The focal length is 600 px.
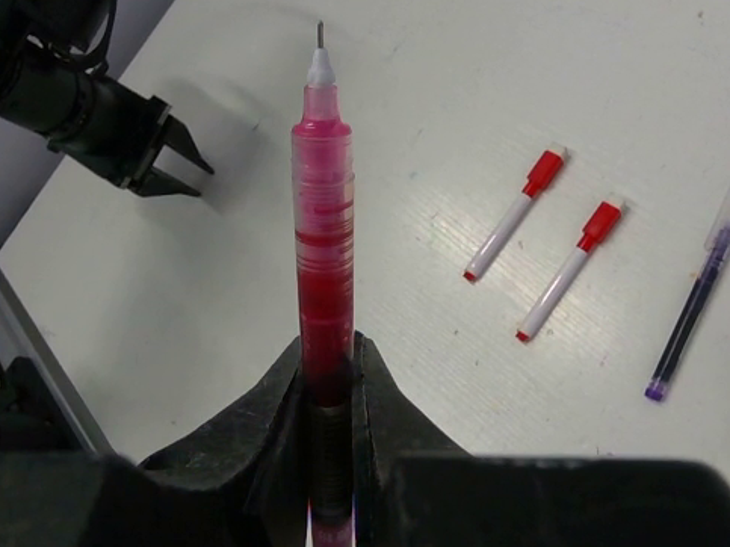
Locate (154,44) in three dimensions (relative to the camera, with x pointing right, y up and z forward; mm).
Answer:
(-234, 255, 655)

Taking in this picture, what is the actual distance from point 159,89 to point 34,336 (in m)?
0.29

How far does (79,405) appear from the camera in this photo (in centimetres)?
56.2

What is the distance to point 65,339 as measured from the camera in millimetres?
599

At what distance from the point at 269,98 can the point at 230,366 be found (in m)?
0.25

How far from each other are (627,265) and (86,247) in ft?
1.71

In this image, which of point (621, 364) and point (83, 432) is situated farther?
point (83, 432)

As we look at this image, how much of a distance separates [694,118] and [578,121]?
72 millimetres

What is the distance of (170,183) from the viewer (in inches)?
20.33

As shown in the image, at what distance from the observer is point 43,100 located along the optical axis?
1.340 feet

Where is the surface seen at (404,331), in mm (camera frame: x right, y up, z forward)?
(28, -43, 437)

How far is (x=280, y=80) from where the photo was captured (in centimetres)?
55.5

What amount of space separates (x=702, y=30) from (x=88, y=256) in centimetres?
57.7

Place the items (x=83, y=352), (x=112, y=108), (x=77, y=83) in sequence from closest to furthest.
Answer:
1. (x=77, y=83)
2. (x=112, y=108)
3. (x=83, y=352)

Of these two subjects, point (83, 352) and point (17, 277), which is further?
point (17, 277)

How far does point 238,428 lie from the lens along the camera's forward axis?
3.41 inches

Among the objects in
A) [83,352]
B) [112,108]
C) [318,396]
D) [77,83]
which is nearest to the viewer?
[318,396]

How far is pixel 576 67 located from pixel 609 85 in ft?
0.10

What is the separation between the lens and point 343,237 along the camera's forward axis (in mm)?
103

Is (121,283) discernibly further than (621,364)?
Yes

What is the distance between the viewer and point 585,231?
388 mm

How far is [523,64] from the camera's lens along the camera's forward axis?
449mm

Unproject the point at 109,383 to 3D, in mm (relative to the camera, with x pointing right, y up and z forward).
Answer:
(-242, -104, 556)
